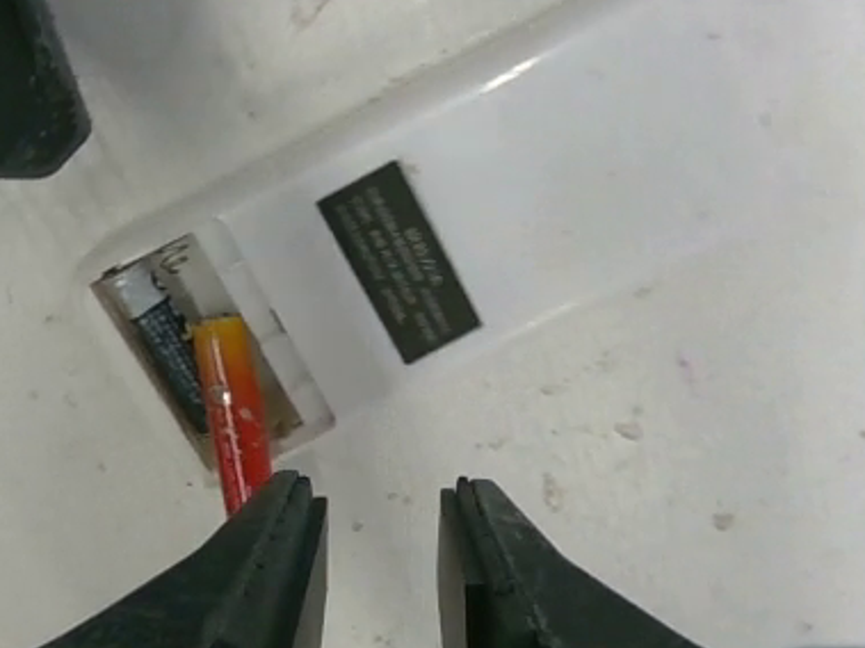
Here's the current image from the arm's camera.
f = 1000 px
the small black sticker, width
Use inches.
0.7 inches.

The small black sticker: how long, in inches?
1.4 inches.

